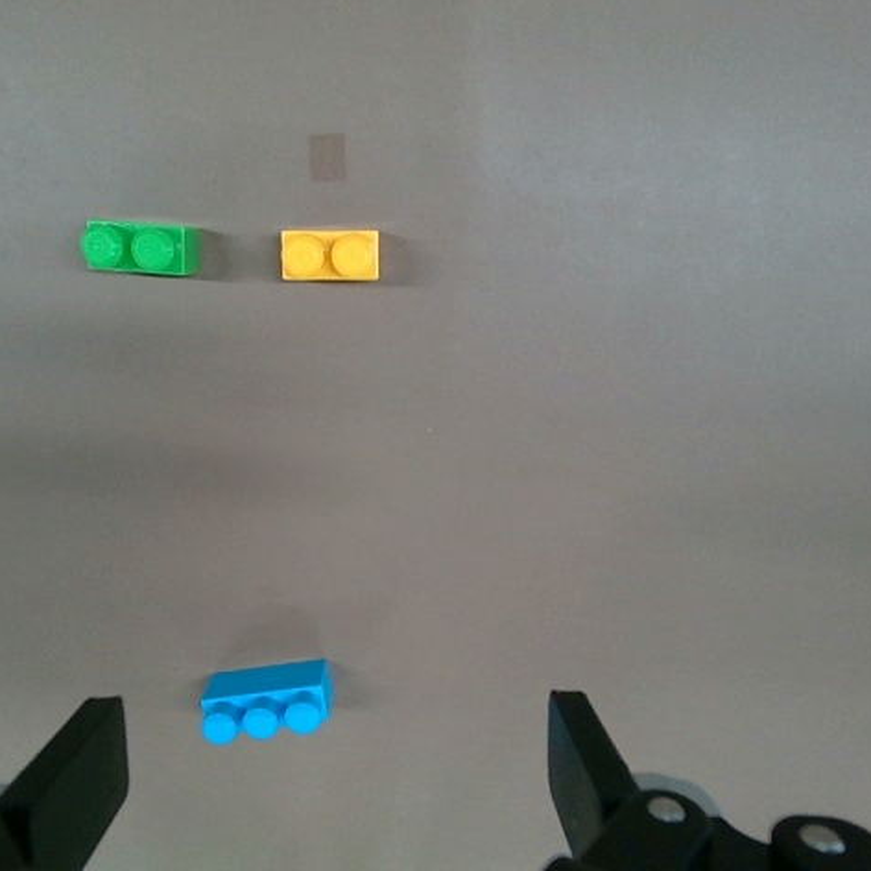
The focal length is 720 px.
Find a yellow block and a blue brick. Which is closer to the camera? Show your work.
Yellow block: pixel (329, 255), depth ~ 45.9 cm
Blue brick: pixel (264, 702), depth ~ 54.1 cm
Compare the depths: 45.9 < 54.1
Answer: yellow block
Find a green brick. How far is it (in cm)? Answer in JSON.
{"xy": [139, 248], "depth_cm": 44.1}
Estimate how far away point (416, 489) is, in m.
0.538
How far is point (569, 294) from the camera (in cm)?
50.2
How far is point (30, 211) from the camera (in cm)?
48.9
